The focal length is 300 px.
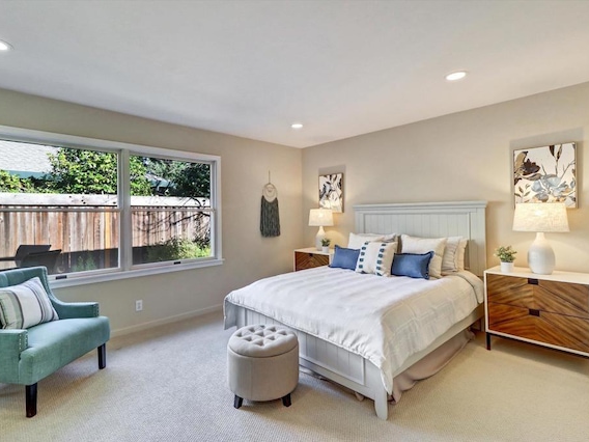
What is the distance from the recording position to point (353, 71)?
8.41ft

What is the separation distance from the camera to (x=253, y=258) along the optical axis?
4.81m

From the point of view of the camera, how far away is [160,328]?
12.1ft

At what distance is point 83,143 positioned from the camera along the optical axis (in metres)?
3.22

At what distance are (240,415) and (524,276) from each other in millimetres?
2718

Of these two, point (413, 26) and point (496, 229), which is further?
point (496, 229)

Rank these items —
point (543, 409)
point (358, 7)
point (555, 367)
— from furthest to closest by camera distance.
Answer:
point (555, 367), point (543, 409), point (358, 7)

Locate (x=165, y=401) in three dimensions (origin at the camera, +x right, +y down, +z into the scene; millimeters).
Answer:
(-966, 1343, 2238)

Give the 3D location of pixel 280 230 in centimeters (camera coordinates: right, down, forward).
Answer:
(-25, 17, 518)

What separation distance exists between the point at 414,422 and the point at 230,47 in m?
2.84

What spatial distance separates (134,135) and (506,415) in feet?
14.3

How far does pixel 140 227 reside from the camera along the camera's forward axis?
3.73 meters

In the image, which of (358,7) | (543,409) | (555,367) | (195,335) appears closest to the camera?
(358,7)

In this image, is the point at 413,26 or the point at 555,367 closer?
the point at 413,26

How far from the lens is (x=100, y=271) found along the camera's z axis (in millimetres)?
3377

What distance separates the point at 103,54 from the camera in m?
2.20

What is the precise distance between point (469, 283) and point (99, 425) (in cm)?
338

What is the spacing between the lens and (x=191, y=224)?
4.23 m

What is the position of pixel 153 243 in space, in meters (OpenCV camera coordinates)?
(-1.81, 0.29, 3.86)

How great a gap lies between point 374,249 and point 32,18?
3.43 meters

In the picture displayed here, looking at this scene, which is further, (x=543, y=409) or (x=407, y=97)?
(x=407, y=97)

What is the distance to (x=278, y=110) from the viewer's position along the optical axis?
11.4 ft

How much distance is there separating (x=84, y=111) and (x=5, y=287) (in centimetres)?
191
